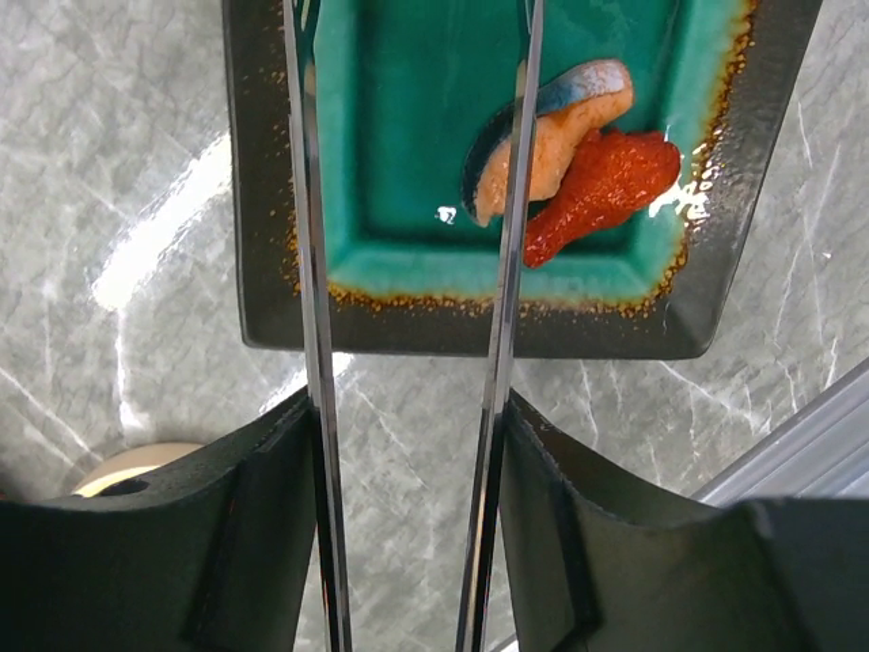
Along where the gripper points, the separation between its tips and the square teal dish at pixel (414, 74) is 12 centimetres.
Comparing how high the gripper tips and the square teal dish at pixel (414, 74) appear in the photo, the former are lower.
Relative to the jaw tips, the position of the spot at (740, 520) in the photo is lower.
